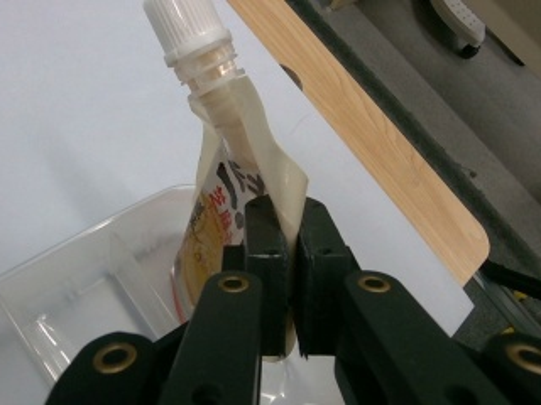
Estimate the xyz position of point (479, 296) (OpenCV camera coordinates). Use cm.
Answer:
(61.8, 27.8, 111.9)

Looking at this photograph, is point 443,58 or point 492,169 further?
point 443,58

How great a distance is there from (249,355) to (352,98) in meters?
0.36

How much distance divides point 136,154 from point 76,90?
0.07 meters

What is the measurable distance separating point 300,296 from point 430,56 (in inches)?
66.17

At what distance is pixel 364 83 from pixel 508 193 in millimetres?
634

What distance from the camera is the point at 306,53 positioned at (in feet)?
1.25

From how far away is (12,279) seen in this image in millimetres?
154

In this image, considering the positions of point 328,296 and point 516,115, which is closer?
point 328,296

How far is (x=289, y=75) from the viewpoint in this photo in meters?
0.36

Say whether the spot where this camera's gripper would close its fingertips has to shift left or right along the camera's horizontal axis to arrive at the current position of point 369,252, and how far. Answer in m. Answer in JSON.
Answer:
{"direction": "right", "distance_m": 0.072}

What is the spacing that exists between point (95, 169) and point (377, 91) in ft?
4.11

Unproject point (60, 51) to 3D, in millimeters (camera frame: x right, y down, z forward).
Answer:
(-156, -112, 261)

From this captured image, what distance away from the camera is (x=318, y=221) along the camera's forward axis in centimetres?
9.3

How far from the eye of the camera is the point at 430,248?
30.5 cm

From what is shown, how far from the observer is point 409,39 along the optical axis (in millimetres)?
1523

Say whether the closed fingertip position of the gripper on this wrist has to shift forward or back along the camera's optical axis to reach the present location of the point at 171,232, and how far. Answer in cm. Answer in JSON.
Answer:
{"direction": "forward", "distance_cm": 12.1}

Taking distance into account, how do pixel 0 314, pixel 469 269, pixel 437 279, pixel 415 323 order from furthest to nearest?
pixel 469 269, pixel 437 279, pixel 0 314, pixel 415 323

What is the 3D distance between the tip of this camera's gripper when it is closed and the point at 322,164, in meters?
0.20

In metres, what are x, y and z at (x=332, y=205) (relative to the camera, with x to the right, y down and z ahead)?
(0.047, 0.002, 0.289)

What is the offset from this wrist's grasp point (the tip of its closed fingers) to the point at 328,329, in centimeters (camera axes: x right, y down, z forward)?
(1.0, 1.9, -3.2)

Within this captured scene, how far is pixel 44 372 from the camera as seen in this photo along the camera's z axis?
0.18 m

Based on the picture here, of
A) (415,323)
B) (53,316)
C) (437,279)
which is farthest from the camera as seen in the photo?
(437,279)

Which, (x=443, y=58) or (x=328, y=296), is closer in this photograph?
(x=328, y=296)

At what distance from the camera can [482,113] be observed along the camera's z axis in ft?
4.83

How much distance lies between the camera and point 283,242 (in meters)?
0.09

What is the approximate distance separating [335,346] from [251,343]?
0.03 m
